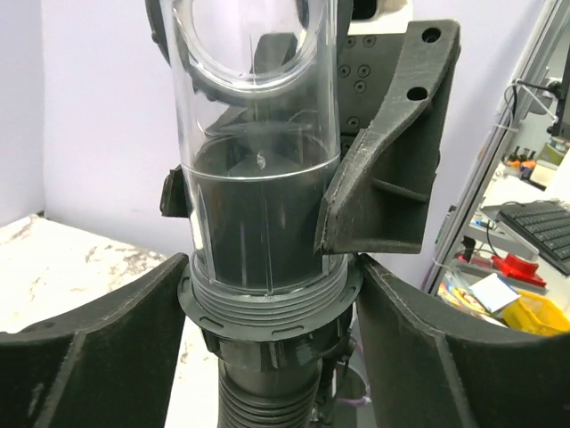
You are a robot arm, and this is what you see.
Between the spot at pixel (x=300, y=189) and the spot at pixel (x=144, y=300), how far is it, in centimetres? No need to be exact. Spell it out. six centimetres
Between the spot at pixel (x=452, y=218) and the spot at pixel (x=253, y=135), how far is it, in centimetres? No need to be exact. Spell it out. eighty-two centimetres
Between the spot at pixel (x=286, y=384) and the spot at pixel (x=551, y=243), how far is it, in centimetres? No need to be exact. Spell it out. sixty-five centimetres
For this image, is the camera closer to the spot at pixel (x=538, y=281) or not, when compared with the spot at pixel (x=286, y=384)? Return a boolean. false
Find the depth of the spot at pixel (x=452, y=218). Use centimetres. No need to be exact. Spell it out. eighty centimetres
